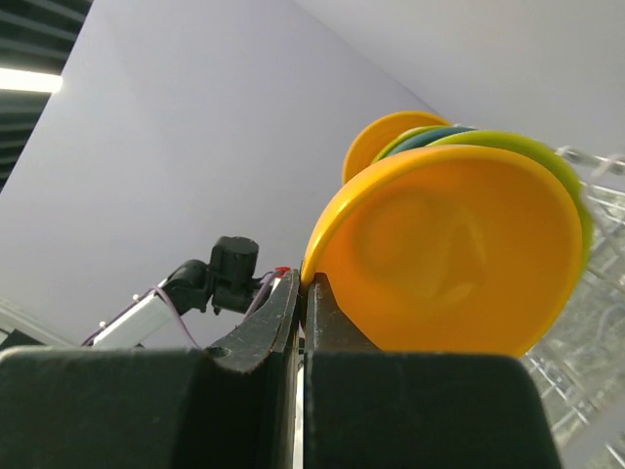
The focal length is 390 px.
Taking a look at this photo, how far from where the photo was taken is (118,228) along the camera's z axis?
37.15 inches

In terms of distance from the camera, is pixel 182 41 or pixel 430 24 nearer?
pixel 430 24

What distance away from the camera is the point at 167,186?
0.914m

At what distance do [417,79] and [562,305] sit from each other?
66.8 centimetres

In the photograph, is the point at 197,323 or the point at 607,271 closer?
the point at 607,271

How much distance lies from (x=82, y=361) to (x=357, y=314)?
15.2cm

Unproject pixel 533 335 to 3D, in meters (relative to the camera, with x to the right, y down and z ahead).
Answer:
(0.088, 0.042, 0.157)

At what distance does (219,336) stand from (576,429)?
85.8cm

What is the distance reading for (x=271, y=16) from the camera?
32.08 inches

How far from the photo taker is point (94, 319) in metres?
1.017

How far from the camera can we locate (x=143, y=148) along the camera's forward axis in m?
0.888

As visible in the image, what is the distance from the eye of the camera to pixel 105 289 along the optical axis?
991mm

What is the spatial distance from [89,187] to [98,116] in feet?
0.553

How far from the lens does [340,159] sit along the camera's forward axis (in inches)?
35.71

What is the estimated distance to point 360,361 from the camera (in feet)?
0.109

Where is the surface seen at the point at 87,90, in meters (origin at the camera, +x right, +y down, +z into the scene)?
(-0.522, -0.318, 0.851)

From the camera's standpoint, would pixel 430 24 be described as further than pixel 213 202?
No
